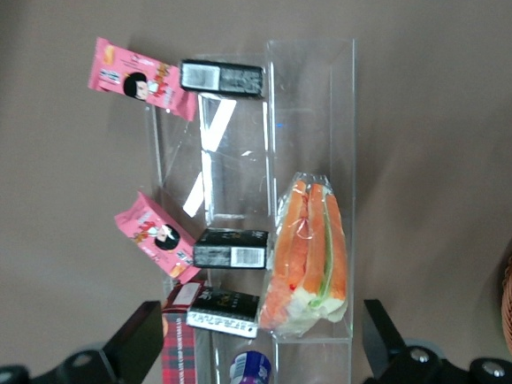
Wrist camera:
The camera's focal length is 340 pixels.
Under the rule 'ignore the pink packet at column 154, row 234 unless it is the nearer of it and the sandwich at column 304, row 256 to the lens', is the pink packet at column 154, row 234 ignored? Answer: yes
Which way should a virtual pan shift the view, left or right, so that the pink packet at column 154, row 234 drifts toward the edge? Answer: right
Would it be a mistake to say the pink packet at column 154, row 234 is farther from the camera than the sandwich at column 304, row 256? Answer: no
Should I tell a person facing the camera to turn to their right from the sandwich at column 304, row 256 to find the pink packet at column 154, row 234? Answer: yes
